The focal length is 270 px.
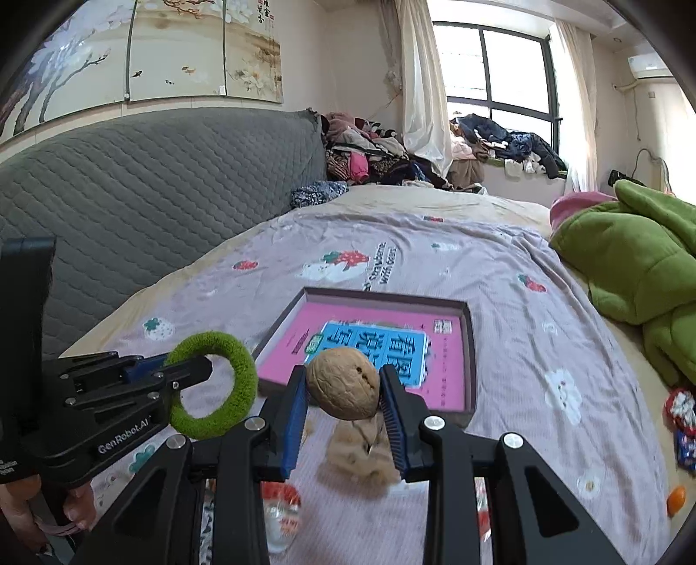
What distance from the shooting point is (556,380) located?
28.8 cm

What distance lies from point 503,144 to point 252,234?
8.792 feet

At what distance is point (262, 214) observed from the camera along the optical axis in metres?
1.143

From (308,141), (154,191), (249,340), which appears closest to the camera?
(249,340)

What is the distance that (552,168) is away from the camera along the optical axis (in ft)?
5.992

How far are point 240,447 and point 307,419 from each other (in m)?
0.253

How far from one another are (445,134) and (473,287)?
2.218m

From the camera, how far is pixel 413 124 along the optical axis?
199.5 centimetres

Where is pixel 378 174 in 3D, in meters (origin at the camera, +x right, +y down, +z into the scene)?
(0.239, -0.936, 1.750)

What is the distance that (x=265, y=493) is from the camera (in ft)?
0.576

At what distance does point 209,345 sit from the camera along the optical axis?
0.553ft

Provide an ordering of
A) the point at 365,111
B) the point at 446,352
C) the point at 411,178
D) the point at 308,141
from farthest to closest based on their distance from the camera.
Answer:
1. the point at 365,111
2. the point at 411,178
3. the point at 308,141
4. the point at 446,352

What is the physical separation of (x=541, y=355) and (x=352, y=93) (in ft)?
9.430

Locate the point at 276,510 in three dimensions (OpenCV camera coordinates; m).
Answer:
(-0.056, 0.165, 0.162)

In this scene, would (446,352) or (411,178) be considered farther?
(411,178)

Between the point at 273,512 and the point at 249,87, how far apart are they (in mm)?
1827

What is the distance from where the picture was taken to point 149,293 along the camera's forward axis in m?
0.594

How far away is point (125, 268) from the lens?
57.0cm

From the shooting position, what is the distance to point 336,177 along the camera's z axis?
1.686 metres

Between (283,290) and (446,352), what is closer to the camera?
(446,352)

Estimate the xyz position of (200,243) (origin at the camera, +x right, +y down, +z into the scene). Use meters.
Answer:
(-0.517, -0.219, 0.839)

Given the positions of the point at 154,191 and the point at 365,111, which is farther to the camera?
the point at 365,111

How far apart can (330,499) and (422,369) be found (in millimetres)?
215
